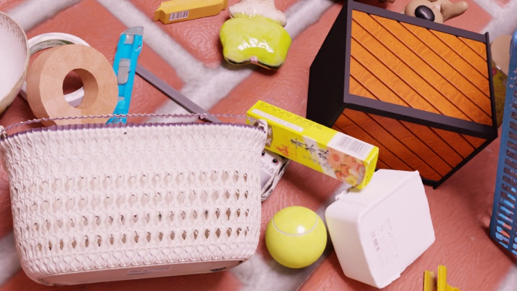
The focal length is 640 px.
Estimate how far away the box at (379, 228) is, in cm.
70.1
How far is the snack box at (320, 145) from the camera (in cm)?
68.3
